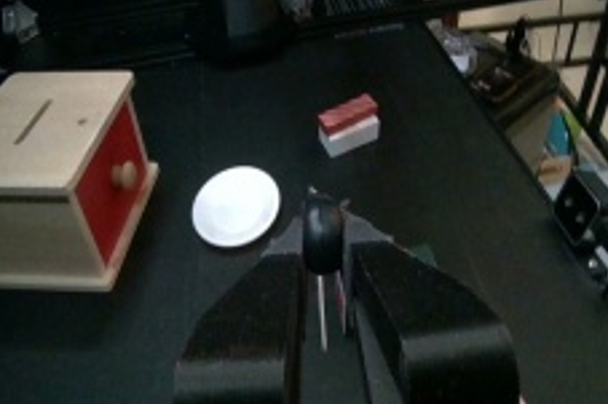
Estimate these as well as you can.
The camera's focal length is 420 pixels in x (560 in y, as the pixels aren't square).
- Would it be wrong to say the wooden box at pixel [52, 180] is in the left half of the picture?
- No.
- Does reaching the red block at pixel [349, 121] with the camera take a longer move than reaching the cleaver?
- Yes.
